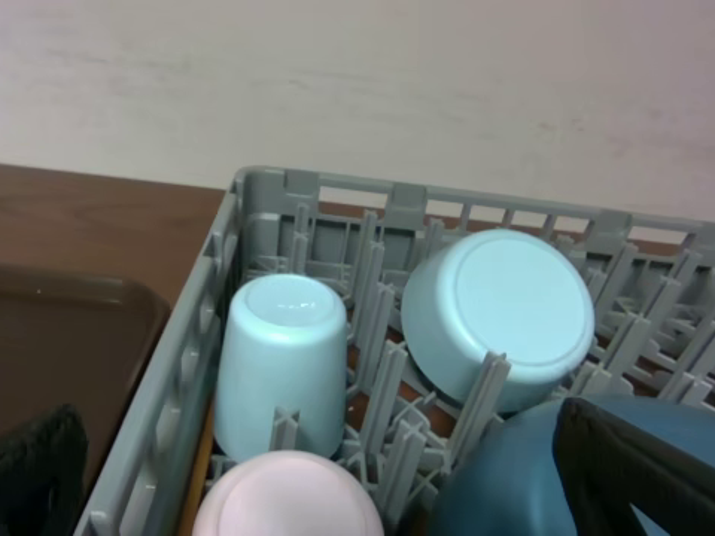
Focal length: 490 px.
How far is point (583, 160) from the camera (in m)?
0.58
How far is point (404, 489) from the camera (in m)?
0.21
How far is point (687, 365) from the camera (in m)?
0.38
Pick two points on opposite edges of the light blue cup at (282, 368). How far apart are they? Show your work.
Actual span ≈ 6.1 cm
Endpoints: (219, 367), (344, 370)
Span in pixels = sqrt((344 - 219)^2 + (370 - 367)^2) = 125 px
